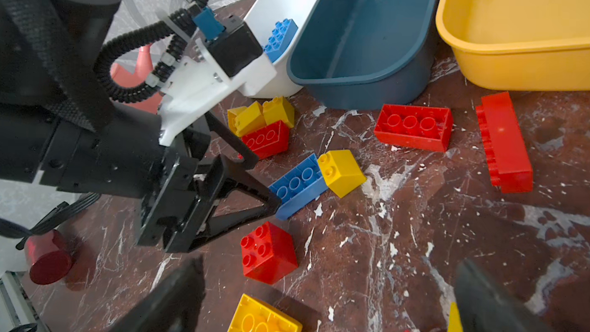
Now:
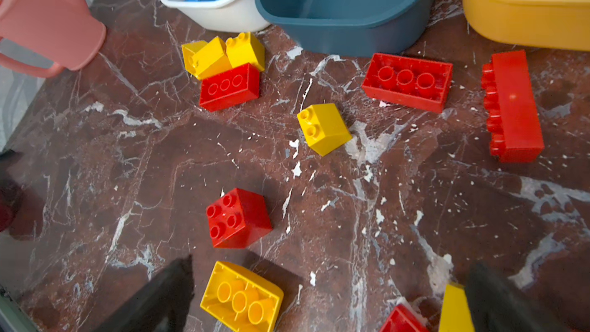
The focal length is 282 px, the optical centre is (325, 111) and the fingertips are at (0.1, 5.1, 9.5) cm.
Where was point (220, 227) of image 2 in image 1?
[251, 257]
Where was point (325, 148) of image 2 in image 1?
[343, 188]
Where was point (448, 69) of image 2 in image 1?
[446, 113]
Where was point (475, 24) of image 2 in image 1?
[470, 76]
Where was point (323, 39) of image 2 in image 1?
[342, 96]
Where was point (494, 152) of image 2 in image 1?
[495, 183]
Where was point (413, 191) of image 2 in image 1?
[424, 224]
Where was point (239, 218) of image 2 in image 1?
[268, 248]
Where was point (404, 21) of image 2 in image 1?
[407, 76]
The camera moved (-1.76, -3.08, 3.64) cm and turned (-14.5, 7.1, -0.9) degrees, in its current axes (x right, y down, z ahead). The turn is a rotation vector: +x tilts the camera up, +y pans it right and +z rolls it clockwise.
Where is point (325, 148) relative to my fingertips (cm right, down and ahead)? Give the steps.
Match in image 1: (343, 188)
Lens distortion: small, but non-square pixels can throw off triangulation
Estimated depth ≈ 23.8 cm
Right of the camera ≈ 0.0 cm
Down from the camera ≈ 2.9 cm
Offset = (right, down, depth) - fingertips = (0.0, 2.9, 23.8) - (0.1, 5.1, 9.5) = (-0.1, -2.2, 14.3) cm
Between the fingers? no
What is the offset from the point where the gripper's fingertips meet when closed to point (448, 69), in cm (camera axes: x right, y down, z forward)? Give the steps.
Match in image 1: (446, 113)
Lens distortion: small
Without the rotation = (446, 113) rotated by (14.5, -7.1, 0.9) degrees = (410, 43)
Shift in x = 410 - 448 = -38 px
Pixels from centre = 410 - 325 = 85 px
Depth = (focal length * move right - pixels from centre * move ahead) / shift = (282 * (-1.76) - 85 * 3.64) / (-38) = (-496.32 - 309.4) / (-38) = -805.72 / (-38) = 21.2 cm
Right of the camera ≈ 9.2 cm
Down from the camera ≈ -2.9 cm
Offset = (right, down, depth) - fingertips = (9.2, -2.9, 21.2) - (0.1, 5.1, 9.5) = (9.1, -8.0, 11.7) cm
Between the fingers? no
